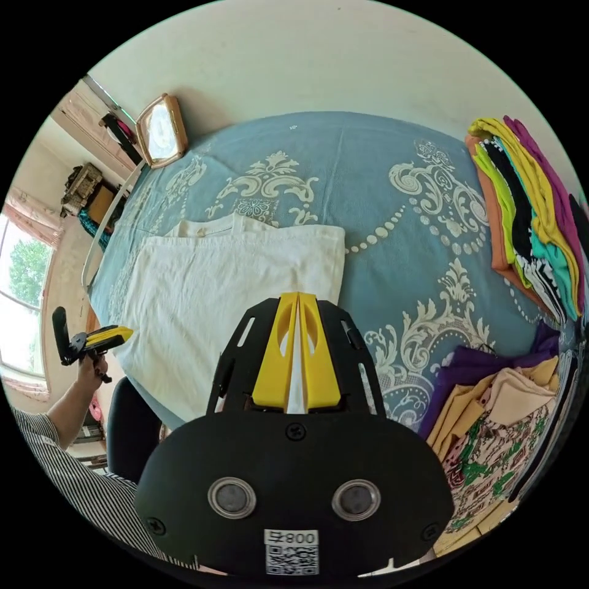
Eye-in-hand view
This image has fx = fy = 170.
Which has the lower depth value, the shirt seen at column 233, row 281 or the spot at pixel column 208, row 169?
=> the shirt seen at column 233, row 281
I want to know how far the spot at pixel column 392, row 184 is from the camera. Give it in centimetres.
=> approx. 32.1 cm
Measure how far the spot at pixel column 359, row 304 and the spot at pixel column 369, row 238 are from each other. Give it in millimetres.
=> approx. 134 mm
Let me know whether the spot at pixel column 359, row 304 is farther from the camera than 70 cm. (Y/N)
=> N
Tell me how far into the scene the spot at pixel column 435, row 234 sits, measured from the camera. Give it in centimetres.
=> approx. 27.4 cm
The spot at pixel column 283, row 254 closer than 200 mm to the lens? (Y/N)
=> N
